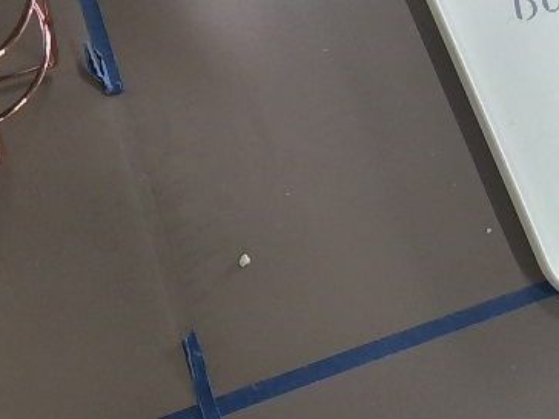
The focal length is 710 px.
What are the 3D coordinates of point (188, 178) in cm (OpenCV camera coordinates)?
(-5.0, -1.7, 39.2)

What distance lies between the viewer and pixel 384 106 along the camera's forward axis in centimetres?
42.9

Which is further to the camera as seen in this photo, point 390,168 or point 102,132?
point 390,168

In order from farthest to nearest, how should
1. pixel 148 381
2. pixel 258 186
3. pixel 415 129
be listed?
1. pixel 415 129
2. pixel 258 186
3. pixel 148 381

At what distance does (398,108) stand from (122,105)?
16.4 centimetres

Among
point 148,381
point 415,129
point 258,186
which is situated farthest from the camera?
point 415,129

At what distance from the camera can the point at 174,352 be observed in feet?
1.216

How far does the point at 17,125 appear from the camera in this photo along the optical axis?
1.236 feet

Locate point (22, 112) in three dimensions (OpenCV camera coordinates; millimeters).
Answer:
(-138, -52, 378)

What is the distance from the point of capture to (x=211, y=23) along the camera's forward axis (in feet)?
1.361

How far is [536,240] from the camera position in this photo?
16.61 inches

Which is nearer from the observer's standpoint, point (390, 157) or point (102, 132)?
point (102, 132)

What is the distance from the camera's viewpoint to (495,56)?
45.3 cm

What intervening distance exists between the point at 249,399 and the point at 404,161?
0.163 meters

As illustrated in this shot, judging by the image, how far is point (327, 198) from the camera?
40.8 cm

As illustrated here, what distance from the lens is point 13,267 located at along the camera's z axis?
36.1 centimetres

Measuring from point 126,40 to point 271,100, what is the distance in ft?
0.292

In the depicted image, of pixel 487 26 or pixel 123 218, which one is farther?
pixel 487 26

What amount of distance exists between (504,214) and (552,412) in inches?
4.51

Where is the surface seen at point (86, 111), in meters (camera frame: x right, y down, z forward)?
(-0.105, -0.054, 0.387)

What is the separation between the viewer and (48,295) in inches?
14.26

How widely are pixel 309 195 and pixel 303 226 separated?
1.8cm
